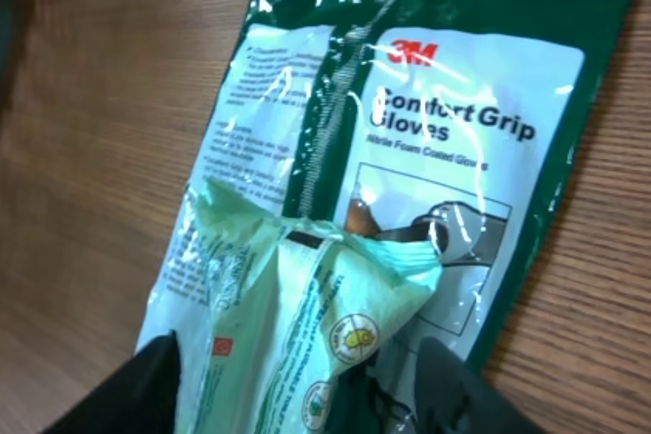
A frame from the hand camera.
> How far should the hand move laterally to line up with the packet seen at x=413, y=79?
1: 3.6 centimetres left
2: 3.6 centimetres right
2: 3.6 centimetres right
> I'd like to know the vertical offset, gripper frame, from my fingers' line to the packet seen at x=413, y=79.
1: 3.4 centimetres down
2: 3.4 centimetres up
2: 3.4 centimetres up
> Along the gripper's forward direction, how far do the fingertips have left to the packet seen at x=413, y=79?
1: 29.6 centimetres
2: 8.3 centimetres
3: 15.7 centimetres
2: 8.3 centimetres
